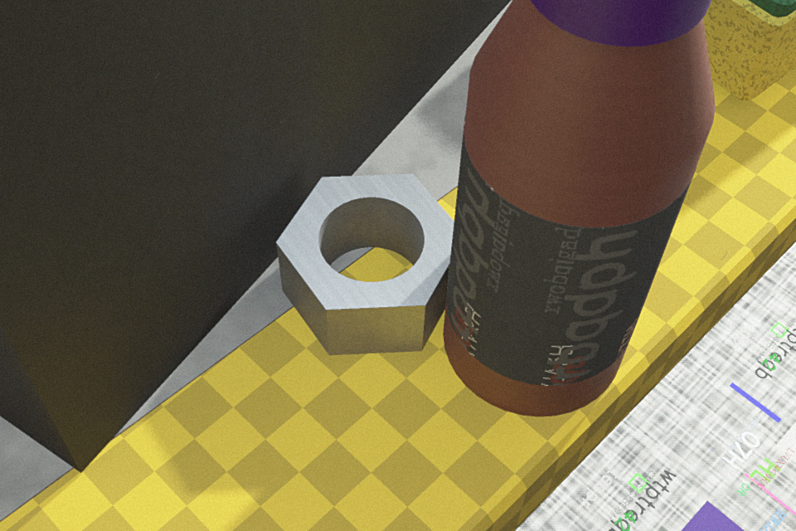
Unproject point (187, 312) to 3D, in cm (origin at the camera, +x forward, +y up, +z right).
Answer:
(24.0, -1.1, -4.8)

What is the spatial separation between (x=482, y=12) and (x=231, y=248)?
0.12m

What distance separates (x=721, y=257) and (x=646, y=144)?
109mm

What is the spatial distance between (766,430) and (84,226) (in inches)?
42.67

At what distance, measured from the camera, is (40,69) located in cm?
16.1

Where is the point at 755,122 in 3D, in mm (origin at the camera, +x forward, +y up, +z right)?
(299, 41, 102)

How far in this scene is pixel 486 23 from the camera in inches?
12.48

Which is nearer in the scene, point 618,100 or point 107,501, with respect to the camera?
point 618,100

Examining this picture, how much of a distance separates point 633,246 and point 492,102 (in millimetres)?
39

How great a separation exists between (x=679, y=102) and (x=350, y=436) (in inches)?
4.35

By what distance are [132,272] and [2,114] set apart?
59mm

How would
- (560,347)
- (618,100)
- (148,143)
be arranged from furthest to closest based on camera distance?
1. (560,347)
2. (148,143)
3. (618,100)

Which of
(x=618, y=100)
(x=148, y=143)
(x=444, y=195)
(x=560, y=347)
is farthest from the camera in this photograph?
(x=444, y=195)

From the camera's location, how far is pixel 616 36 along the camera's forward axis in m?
0.16

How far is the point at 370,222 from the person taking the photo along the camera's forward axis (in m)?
0.26

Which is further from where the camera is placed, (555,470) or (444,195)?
(444,195)

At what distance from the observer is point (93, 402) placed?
0.730 feet

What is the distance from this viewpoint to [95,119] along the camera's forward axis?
7.01 inches

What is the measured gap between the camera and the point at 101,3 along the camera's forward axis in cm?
16.6

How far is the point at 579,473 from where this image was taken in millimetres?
1119

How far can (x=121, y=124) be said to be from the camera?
185 mm

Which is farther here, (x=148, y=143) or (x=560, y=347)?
(x=560, y=347)

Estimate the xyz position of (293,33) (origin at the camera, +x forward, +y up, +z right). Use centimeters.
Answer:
(22.1, 4.9, -2.2)
